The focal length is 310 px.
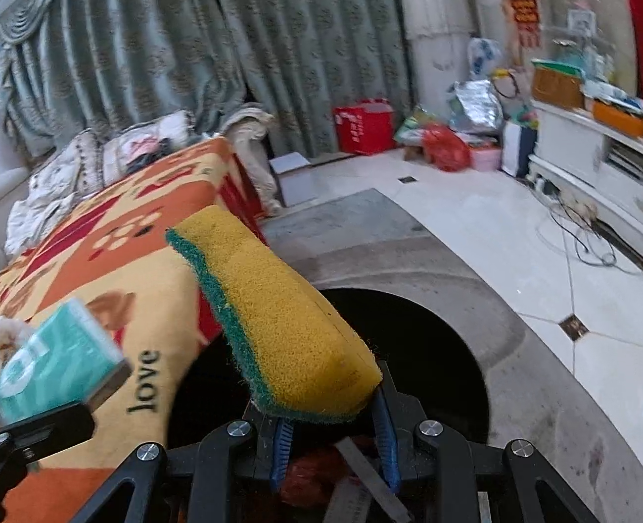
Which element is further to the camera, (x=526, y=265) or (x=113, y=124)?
(x=113, y=124)

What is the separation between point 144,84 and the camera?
57.31 inches

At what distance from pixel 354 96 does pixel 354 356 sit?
7.641 ft

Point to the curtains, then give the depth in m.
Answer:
[177, 50], 1.446 m

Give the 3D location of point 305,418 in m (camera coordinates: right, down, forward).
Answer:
(-0.004, 0.042, 0.075)

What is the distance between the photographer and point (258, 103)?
168.2 centimetres

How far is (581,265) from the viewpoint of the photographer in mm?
806

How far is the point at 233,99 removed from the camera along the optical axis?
1.655 metres

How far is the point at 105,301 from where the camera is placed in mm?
286

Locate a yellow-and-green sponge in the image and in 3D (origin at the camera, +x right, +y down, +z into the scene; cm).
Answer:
(276,318), at (-1.2, 1.5, 8.2)

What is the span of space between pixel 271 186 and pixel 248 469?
1.438 metres

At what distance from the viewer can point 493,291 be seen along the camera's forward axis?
32.27 inches

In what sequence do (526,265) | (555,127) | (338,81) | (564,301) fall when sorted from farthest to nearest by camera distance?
(338,81) → (555,127) → (526,265) → (564,301)

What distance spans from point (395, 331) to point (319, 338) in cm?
15.5

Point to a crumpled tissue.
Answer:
(4,333)

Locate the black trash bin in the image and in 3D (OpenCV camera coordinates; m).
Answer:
[449, 362], at (0.083, 0.064, 0.178)

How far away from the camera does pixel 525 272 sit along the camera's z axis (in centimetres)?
85.0

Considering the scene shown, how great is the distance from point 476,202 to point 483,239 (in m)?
0.313

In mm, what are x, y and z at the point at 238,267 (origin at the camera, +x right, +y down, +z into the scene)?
(-27, 2, 98)

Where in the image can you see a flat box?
[345, 516]

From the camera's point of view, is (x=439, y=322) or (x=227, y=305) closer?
(x=227, y=305)

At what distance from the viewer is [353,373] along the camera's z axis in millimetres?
78
